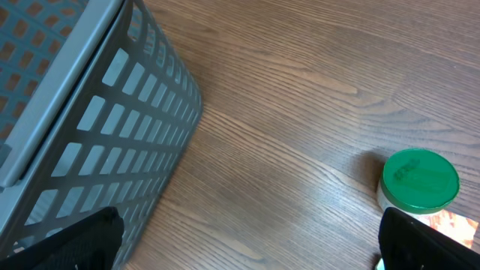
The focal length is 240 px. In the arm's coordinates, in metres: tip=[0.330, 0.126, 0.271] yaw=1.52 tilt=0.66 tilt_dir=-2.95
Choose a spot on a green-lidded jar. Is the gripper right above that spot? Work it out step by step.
Green-lidded jar: pixel (418, 184)
Spot straight below the gripper: (273, 190)
Error right in the image ≈ 0.153 m
Error up in the image ≈ 0.014 m
Image right, in the arm's axes = (cos(yaw), sin(yaw)) = (cos(1.52), sin(1.52)) = (0.051, 0.999)
Image up, in the arm's axes = (-sin(yaw), cos(yaw)) = (-0.999, 0.051)
Move = error right × image right + error up × image up = 0.153 × (0.051, 0.999) + 0.014 × (-0.999, 0.051) = (-0.006, 0.154) m
Target = tip + move = (0.330, 0.126) + (-0.006, 0.154) = (0.324, 0.280) m
Length of the move = √((-0.006)² + 0.154²) = 0.154 m
Lined up (within 0.02 m)? 0.154 ≥ 0.02, so no
